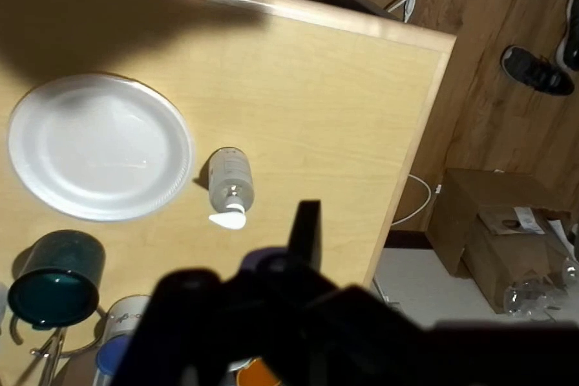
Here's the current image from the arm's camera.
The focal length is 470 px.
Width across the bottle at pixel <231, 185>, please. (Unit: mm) 58 mm
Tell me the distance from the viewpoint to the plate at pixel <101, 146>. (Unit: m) 0.633 m
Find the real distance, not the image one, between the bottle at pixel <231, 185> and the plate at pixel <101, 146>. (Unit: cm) 18.7 cm
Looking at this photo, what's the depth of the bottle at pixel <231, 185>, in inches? 24.1 in
